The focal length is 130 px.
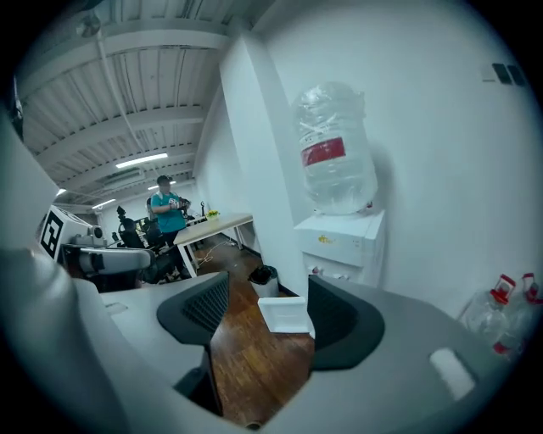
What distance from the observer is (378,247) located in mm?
352

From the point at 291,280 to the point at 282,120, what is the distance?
1242 millimetres

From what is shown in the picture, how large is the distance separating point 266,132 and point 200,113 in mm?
2466

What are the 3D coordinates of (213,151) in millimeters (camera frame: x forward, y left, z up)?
(2334, 1192, 1316)

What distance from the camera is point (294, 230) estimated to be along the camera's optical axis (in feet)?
1.695

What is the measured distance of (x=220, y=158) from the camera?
215.3 cm

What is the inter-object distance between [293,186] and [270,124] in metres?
0.413

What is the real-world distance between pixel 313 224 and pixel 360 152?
0.297m

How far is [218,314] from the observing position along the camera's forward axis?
0.234 feet

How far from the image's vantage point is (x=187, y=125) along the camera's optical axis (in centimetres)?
250.1

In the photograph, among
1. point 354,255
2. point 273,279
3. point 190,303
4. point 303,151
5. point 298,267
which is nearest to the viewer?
point 190,303

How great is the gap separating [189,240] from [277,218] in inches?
38.19

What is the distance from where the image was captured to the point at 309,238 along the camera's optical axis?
1.521ft

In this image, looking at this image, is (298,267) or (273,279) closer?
(298,267)

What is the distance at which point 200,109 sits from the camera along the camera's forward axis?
6.514 ft

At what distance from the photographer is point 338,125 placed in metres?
0.301

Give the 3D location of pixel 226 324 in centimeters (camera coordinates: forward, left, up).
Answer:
(93.1, 40.9, -99.8)

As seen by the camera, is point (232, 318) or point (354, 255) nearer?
point (354, 255)

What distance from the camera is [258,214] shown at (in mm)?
1123

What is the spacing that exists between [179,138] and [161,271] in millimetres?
3574

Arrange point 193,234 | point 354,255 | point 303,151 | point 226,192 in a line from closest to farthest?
1. point 354,255
2. point 303,151
3. point 193,234
4. point 226,192

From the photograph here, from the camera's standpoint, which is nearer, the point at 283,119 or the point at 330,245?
the point at 330,245

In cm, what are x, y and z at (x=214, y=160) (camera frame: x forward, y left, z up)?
(243.0, 119.9, 114.8)
